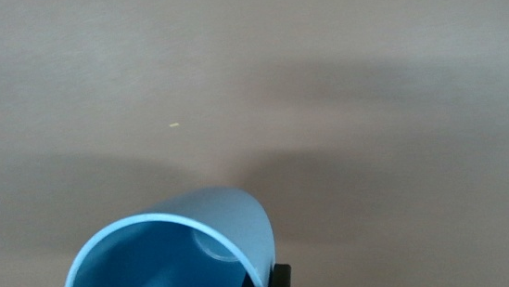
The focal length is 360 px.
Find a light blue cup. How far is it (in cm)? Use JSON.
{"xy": [169, 275], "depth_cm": 19.2}
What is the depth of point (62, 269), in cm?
28.5
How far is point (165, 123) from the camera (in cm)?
26.8
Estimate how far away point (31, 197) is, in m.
0.268
